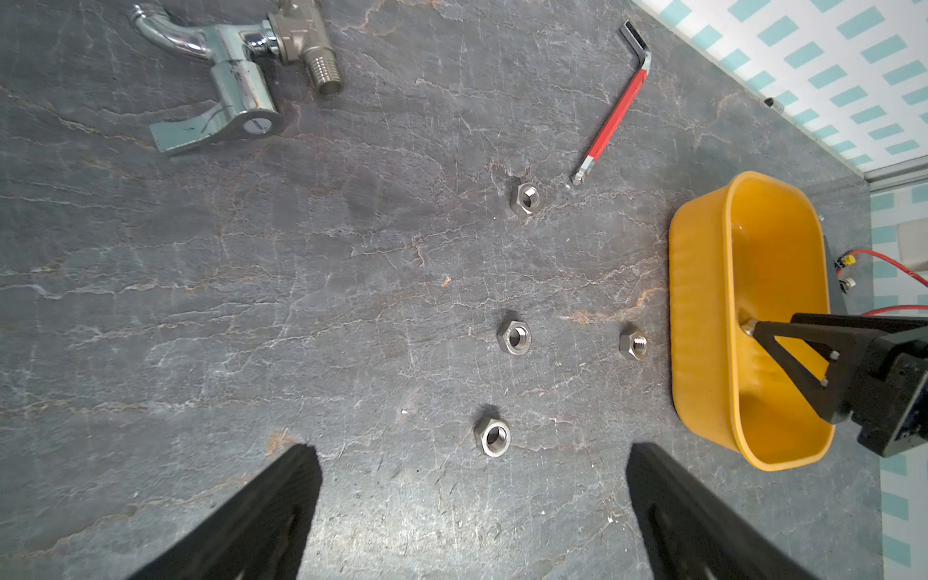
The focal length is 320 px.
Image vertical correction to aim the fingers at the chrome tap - Up
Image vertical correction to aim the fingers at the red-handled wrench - Up
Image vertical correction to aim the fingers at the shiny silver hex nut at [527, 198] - Up
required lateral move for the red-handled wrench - Right
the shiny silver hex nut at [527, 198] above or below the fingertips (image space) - Above
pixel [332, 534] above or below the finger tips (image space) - Below
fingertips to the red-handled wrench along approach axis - 351 mm
